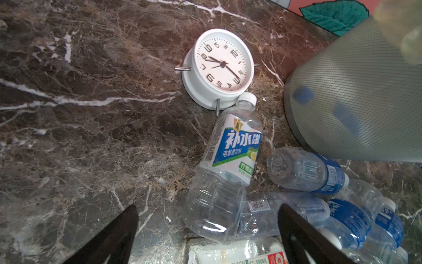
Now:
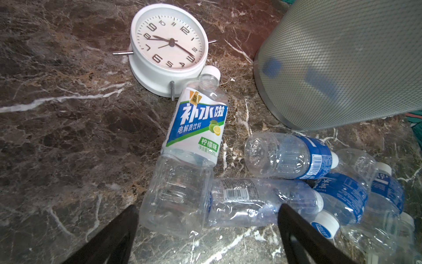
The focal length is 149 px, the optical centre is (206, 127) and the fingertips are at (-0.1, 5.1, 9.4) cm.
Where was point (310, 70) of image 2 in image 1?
[343, 109]
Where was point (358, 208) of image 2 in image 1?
[361, 235]
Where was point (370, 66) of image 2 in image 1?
[398, 122]
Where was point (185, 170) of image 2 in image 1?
[225, 187]
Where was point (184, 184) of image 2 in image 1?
[223, 199]
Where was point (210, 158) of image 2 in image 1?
[246, 180]
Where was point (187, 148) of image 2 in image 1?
[229, 170]
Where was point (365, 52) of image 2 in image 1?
[396, 109]
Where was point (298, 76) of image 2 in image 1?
[328, 110]
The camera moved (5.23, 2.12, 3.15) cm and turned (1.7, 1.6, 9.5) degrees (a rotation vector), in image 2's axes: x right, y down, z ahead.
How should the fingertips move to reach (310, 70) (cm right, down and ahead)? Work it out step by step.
In image 1: (343, 109)
Lens distortion: small, but non-square pixels can throw off triangulation
Estimated depth ≈ 20.5 cm
Right of the camera ≈ 14.4 cm
Down from the camera ≈ -7.2 cm
Offset = (right, down, depth) - fingertips = (14.4, -7.2, 20.5) - (-0.1, 5.1, 9.4) = (14.5, -12.3, 11.1) cm
Would the fingertips close on that exact spot? no
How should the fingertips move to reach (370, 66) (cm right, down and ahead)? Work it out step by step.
In image 1: (398, 122)
Lens distortion: small, but non-square pixels can throw off triangulation
Estimated depth ≈ 15.9 cm
Right of the camera ≈ 17.6 cm
Down from the camera ≈ -6.0 cm
Offset = (right, down, depth) - fingertips = (17.6, -6.0, 15.9) - (-0.1, 5.1, 9.4) = (17.7, -11.1, 6.5) cm
Would the fingertips close on that exact spot? no
